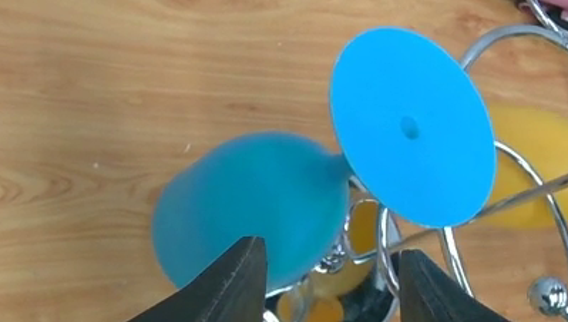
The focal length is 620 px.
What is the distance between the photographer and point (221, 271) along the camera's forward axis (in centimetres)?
12.0

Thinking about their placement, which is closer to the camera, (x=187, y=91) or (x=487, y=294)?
(x=187, y=91)

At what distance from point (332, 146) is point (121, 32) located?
0.179 meters

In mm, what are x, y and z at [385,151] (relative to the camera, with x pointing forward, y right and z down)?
(205, 34, -3)

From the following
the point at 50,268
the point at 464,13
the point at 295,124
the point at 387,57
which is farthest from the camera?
the point at 464,13

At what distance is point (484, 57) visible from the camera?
0.615 m

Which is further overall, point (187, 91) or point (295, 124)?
point (295, 124)

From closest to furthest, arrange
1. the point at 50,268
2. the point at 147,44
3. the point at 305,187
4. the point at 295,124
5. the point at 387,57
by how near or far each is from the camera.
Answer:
the point at 387,57, the point at 305,187, the point at 50,268, the point at 147,44, the point at 295,124

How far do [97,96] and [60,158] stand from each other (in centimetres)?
5.1

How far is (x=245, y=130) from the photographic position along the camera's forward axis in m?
0.466

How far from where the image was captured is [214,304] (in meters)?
0.102

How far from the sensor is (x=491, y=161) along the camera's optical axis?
222mm

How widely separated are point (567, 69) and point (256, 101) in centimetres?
39.8

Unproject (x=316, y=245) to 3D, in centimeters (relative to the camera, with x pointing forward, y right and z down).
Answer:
(27.2, 1.5, 3.8)

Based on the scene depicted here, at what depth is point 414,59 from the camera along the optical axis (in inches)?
8.88

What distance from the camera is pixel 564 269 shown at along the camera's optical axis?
568 millimetres

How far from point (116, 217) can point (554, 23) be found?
0.504 meters

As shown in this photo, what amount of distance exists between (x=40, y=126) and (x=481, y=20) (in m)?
0.445

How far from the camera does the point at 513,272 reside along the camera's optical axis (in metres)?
0.538

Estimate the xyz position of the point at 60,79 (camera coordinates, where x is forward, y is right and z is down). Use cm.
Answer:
(41.7, -14.6, -5.3)

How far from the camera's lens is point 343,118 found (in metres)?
0.201

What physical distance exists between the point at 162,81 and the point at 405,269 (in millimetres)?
351

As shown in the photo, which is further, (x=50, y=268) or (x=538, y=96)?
(x=538, y=96)
